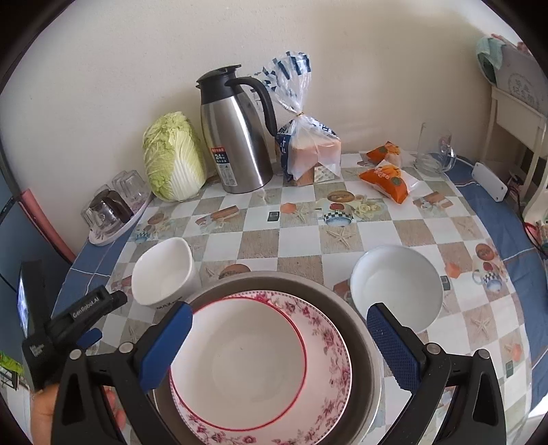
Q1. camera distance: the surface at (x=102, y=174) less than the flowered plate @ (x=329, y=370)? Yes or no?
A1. No

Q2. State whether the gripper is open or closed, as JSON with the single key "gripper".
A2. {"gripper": "open"}

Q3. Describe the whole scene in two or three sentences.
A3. A table with a checked, patterned cloth holds several white bowls, one of them resting on a patterned plate in a large metal tray or basin. Behind them are a steel flask with a black handle, a pale green cabbage, some glasses and a few plastic packets. Black and blue gripper fingers reach in from the bottom of the view.

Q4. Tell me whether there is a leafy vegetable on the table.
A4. Yes, there is.

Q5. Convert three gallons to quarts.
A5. 12 quarts

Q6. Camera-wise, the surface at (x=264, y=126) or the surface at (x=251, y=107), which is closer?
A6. The surface at (x=251, y=107)

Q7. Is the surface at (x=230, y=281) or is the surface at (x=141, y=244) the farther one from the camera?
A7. The surface at (x=141, y=244)

